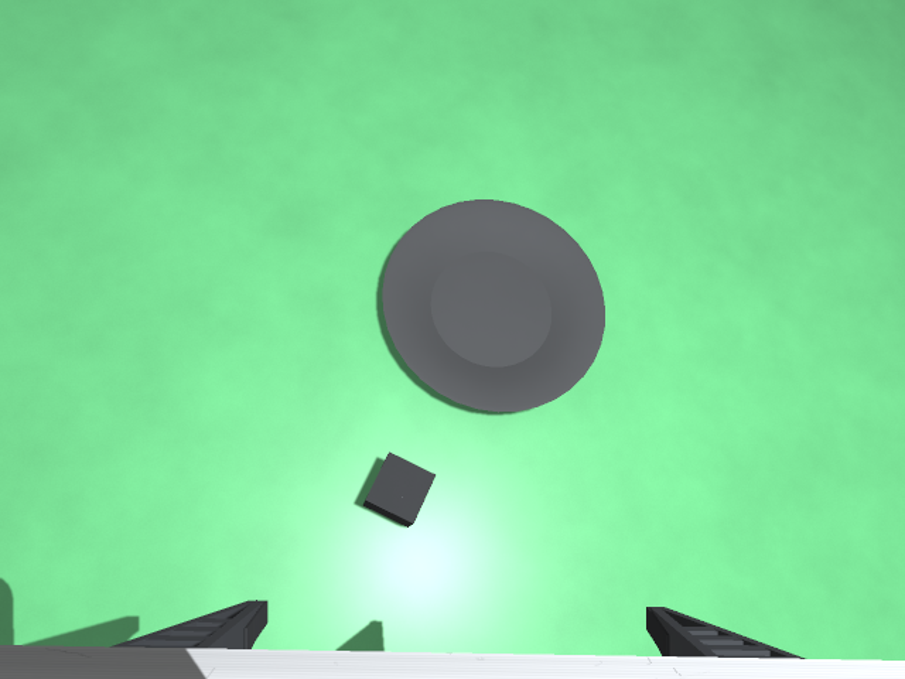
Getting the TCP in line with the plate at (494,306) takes 23 millimeters to the right and 81 millimeters up.
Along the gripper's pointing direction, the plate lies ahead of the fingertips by 295 millimeters.
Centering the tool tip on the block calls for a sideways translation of 32 millimeters to the left.
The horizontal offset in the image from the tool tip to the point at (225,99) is 156 millimeters to the left.
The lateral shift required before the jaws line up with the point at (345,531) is 63 millimeters to the left.
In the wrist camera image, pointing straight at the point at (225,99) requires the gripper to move up.
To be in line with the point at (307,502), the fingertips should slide 85 millimeters to the left.
